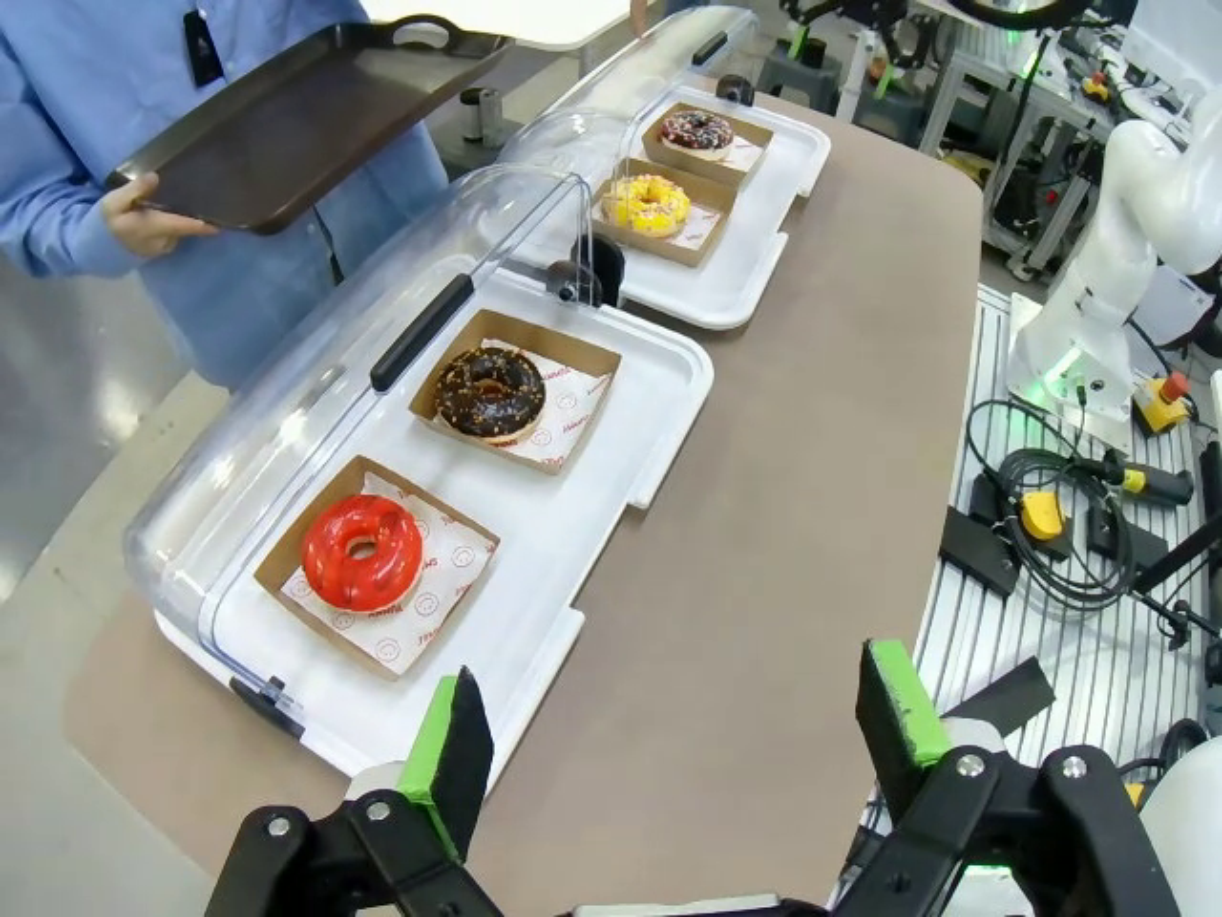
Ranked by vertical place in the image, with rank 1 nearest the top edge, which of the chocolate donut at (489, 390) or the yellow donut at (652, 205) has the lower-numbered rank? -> the yellow donut
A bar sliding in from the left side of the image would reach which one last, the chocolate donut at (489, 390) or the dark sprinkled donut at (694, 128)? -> the dark sprinkled donut
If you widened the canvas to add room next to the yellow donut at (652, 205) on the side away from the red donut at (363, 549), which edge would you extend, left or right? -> right
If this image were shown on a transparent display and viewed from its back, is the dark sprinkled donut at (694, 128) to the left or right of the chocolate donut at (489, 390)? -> left
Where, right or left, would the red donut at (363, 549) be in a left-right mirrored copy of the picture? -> right
